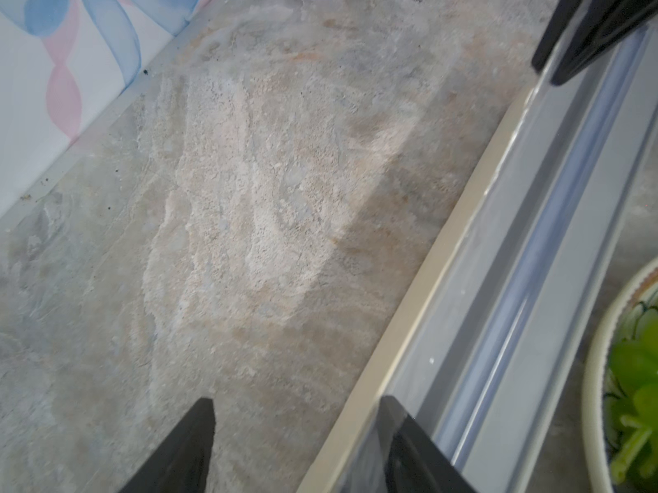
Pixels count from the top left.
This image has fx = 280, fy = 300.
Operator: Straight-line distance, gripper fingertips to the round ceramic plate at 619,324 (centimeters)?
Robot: It measures 15.1 cm.
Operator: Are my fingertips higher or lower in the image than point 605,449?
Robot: In the image, the fingertips appear higher than point 605,449.
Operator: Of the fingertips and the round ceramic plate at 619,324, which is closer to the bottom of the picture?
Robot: The fingertips are closer to the bottom edge than the round ceramic plate at 619,324.
